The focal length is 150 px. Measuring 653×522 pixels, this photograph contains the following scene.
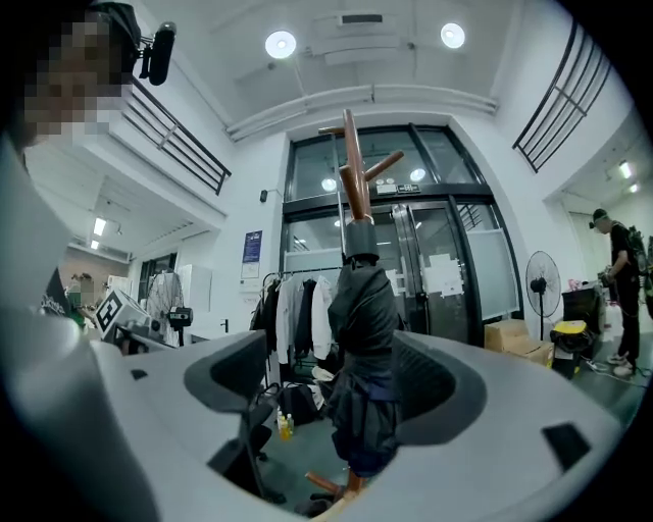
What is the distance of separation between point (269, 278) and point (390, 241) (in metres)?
1.57

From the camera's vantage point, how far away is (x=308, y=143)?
277.8 cm

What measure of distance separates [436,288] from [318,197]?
199.8cm

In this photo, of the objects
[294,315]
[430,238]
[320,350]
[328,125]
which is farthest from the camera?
[328,125]

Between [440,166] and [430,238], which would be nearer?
[430,238]

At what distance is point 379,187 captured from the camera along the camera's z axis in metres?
1.99

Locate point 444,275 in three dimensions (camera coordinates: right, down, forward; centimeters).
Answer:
(144.9, 21.4, 162.7)

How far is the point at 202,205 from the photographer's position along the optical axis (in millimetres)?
1826

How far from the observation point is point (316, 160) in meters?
2.61

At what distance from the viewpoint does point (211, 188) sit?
2173mm

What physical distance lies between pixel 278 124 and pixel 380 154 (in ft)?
7.08

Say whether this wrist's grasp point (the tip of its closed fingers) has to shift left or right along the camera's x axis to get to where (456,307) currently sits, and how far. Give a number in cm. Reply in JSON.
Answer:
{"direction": "right", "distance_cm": 158.6}

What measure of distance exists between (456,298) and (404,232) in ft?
3.46

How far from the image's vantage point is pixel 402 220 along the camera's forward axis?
6.203 ft

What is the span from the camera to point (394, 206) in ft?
6.39

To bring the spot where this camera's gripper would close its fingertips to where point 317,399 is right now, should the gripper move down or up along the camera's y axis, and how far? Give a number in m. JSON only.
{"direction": "down", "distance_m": 1.241}

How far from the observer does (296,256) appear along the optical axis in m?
2.14

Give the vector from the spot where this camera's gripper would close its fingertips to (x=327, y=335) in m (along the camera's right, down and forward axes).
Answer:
(0.009, 0.649, 1.200)

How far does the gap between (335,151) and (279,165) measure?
108.0cm

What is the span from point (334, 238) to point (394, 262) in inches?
33.41

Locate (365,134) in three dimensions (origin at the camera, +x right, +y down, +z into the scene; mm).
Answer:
(792, -2532, 2584)

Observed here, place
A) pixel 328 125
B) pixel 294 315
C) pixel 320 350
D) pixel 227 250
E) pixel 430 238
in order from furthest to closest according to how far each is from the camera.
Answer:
pixel 328 125 > pixel 227 250 > pixel 430 238 > pixel 294 315 > pixel 320 350

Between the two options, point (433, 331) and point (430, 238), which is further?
point (430, 238)

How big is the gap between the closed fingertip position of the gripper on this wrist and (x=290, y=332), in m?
1.45

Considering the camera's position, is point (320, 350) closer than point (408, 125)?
Yes

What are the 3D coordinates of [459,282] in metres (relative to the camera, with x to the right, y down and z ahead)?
(1.651, 0.305, 1.556)

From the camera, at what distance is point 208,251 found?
7.088ft
